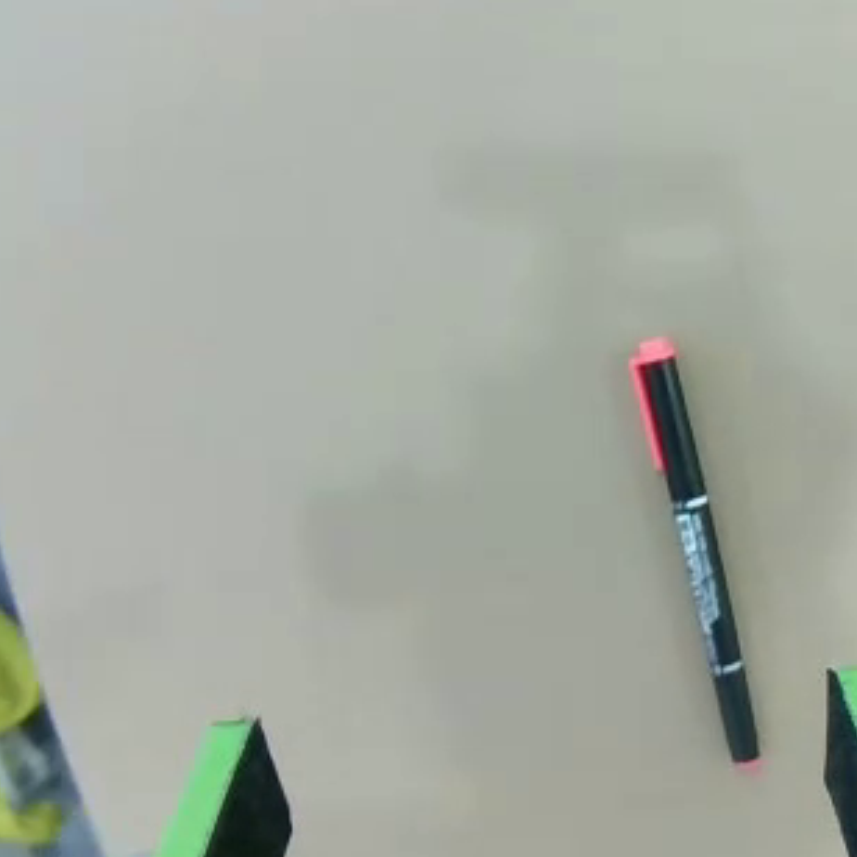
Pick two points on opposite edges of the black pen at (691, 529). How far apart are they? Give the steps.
Physical span ≈ 13.3 cm
Edge pixels: (648, 342), (745, 760)
Apparent span = √((745 − 648)² + (760 − 342)²) = 429 px
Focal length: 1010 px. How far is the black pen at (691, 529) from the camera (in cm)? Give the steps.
Depth = focal length × physical span / apparent span = 1010 × 13.3 / 429 = 31.3 cm
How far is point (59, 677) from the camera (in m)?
0.34
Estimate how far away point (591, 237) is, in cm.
29.9
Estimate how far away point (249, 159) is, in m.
0.31
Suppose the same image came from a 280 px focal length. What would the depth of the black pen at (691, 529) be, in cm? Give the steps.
Depth = focal length × physical span / apparent span = 280 × 13.3 / 429 = 8.7 cm
